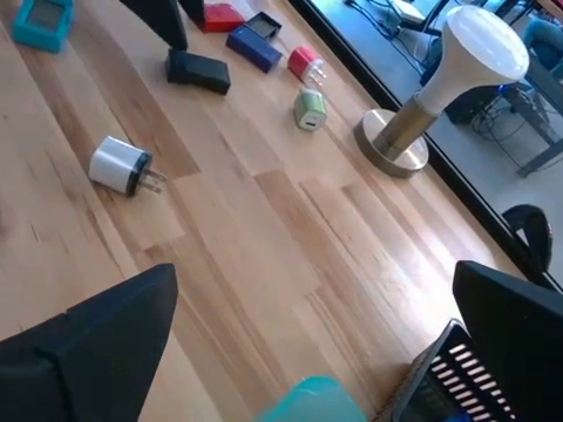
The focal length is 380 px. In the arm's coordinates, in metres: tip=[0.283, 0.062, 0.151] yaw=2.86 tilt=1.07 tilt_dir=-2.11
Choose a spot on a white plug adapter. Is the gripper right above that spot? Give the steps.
White plug adapter: at (121, 164)
Going straight down, the gripper lands at: (191, 391)
Error right in the image ≈ -0.078 m
Error up in the image ≈ 0.133 m
Image right, in the arm's axes = (cos(yaw), sin(yaw)) = (cos(2.86), sin(2.86)) = (-0.961, 0.278)
Image up, in the arm's axes = (-sin(yaw), cos(yaw)) = (-0.278, -0.961)
Move = error right × image right + error up × image up = -0.078 × (-0.961, 0.278) + 0.133 × (-0.278, -0.961) = (0.038, -0.149) m
Target = tip + move = (0.283, 0.062) + (0.038, -0.149) = (0.321, -0.087) m
Length of the move = √(0.038² + (-0.149)²) = 0.154 m
Lined up (within 0.02 m)? 0.154 ≥ 0.02, so no
